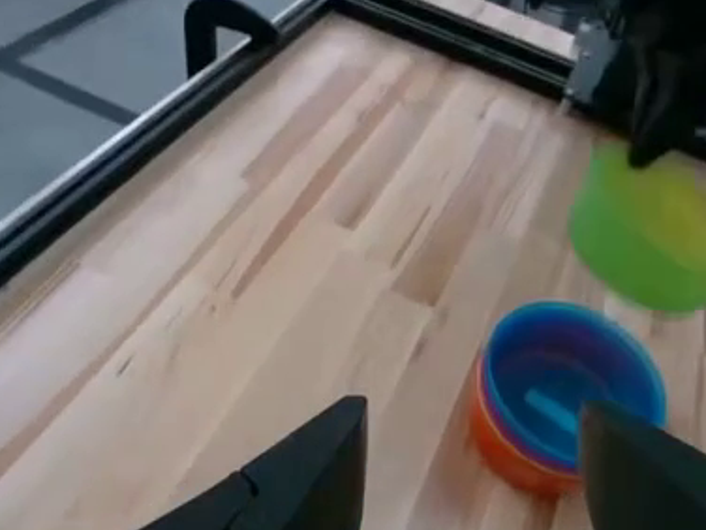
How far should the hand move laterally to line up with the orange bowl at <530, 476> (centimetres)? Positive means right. +5.4
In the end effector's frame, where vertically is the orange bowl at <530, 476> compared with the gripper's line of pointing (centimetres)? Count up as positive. -17.1
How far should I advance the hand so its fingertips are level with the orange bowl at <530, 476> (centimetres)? 23.8
